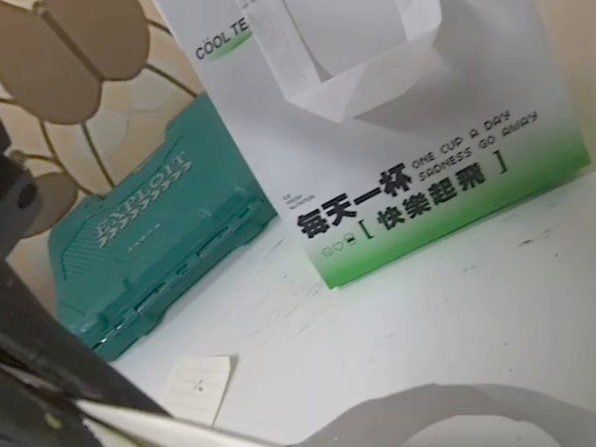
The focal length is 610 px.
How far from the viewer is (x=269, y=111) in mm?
409

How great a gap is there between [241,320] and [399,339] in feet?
0.489

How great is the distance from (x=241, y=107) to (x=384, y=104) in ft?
0.308

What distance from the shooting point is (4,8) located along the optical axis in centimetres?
57.8

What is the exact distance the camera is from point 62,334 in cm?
13.5

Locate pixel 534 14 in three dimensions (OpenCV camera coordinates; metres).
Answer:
(0.136, -0.111, 0.367)

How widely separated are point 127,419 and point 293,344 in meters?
0.349

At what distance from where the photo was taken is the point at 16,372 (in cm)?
12.8

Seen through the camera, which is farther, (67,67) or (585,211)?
(67,67)

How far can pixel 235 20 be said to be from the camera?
39.0cm

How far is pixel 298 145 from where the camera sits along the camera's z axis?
1.367 feet

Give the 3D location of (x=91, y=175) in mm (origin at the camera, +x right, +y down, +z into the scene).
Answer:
(-235, -49, 686)

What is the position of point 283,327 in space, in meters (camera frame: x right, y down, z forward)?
(-0.012, 0.078, 0.478)

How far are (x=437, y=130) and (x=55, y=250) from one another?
1.434 feet

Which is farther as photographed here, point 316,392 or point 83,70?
point 83,70

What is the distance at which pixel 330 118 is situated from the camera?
38.4 centimetres

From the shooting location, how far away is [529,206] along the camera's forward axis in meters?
0.432

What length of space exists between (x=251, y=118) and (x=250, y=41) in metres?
0.046

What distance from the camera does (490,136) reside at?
406 mm

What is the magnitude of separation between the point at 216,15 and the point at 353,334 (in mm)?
223
